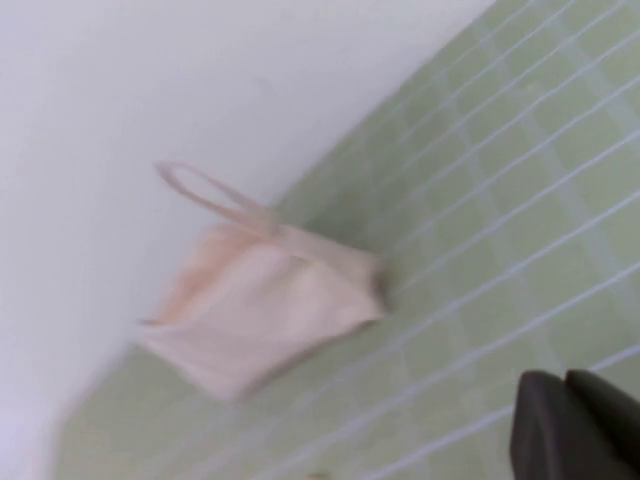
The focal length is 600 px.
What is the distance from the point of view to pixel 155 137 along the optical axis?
547 millimetres

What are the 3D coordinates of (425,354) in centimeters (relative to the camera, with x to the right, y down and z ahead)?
(6.9, 6.5, 36.4)

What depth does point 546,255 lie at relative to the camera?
336 mm

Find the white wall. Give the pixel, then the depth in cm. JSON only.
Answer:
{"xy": [151, 80], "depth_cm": 51.0}

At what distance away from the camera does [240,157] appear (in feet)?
1.882

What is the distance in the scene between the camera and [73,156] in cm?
54.8

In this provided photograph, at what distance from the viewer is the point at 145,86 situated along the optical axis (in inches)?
20.20

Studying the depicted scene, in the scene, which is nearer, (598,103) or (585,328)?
(585,328)

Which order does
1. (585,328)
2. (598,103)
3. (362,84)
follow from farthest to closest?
(362,84), (598,103), (585,328)

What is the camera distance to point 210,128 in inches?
21.63

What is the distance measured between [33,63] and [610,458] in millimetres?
514

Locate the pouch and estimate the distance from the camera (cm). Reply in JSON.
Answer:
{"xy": [265, 315], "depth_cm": 39.4}

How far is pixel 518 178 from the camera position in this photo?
38.1cm

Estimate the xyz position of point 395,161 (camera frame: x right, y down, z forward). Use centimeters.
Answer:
(6.8, -6.9, 48.9)

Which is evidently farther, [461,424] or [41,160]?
[41,160]

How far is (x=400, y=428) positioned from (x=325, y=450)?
0.061 m

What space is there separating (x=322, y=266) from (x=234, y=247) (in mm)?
93

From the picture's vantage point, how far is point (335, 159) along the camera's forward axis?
0.562 m

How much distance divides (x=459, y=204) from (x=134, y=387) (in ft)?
1.381
